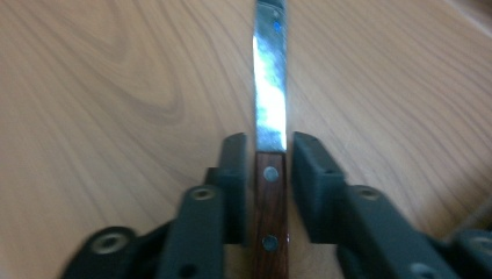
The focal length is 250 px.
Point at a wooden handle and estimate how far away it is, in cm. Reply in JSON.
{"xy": [270, 256], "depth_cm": 8.7}
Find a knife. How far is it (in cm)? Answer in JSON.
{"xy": [270, 241], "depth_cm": 8.7}
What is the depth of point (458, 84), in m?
0.111
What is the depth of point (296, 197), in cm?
9.1
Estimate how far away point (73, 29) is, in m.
0.138
